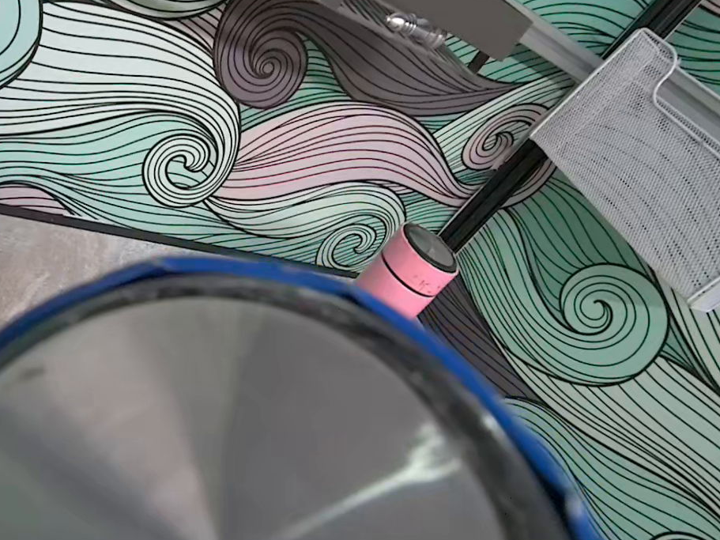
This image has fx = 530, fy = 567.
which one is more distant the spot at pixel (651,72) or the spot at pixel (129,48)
The spot at pixel (651,72).
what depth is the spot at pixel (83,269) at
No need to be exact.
52cm.
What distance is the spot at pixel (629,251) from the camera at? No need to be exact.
80cm.
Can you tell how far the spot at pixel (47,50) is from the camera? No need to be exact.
46cm.
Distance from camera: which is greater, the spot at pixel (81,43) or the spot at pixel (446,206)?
The spot at pixel (446,206).
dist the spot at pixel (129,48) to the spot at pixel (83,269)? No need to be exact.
22cm.
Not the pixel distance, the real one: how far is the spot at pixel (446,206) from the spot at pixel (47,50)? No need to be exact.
64cm.
